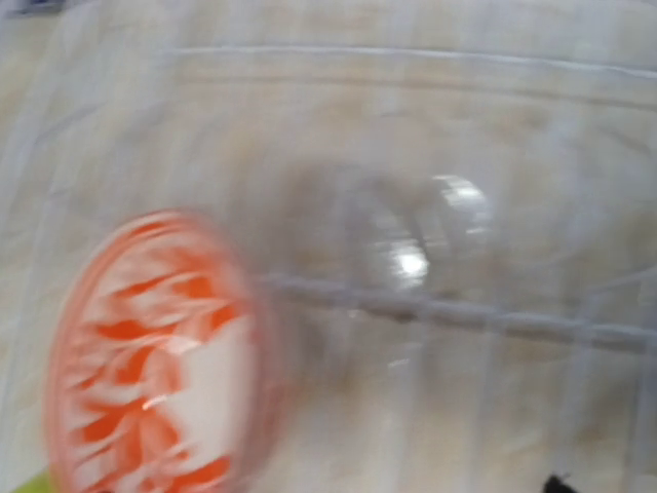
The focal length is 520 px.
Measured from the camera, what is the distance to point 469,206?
0.745ft

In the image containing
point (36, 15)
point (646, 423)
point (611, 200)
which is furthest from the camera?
point (36, 15)

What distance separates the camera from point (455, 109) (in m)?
0.240

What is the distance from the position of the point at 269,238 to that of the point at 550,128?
142 mm

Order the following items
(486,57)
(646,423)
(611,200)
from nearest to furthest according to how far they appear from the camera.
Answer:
(646,423) → (611,200) → (486,57)

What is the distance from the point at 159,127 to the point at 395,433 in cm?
20.6

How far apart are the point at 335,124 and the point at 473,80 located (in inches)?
2.80

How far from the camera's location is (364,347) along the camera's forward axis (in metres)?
0.225

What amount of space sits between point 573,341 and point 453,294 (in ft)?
0.177

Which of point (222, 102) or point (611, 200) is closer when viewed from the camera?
point (611, 200)

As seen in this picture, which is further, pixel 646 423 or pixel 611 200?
pixel 611 200

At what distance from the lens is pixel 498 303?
21.4 centimetres

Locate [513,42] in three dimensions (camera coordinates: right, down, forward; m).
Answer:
(0.094, -0.101, 0.241)

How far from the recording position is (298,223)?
0.248 metres

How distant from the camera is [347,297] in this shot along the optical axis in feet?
0.764

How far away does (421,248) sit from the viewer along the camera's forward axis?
0.229 m

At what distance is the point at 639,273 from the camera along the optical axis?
0.200 m

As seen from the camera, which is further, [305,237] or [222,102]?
[222,102]

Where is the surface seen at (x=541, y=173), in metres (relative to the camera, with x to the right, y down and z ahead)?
(0.097, -0.033, 0.222)

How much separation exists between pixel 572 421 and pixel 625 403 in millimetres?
23

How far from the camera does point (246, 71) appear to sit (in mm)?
280

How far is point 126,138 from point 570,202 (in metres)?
0.240

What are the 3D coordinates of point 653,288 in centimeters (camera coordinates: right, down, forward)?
(13.8, 1.7, 19.7)
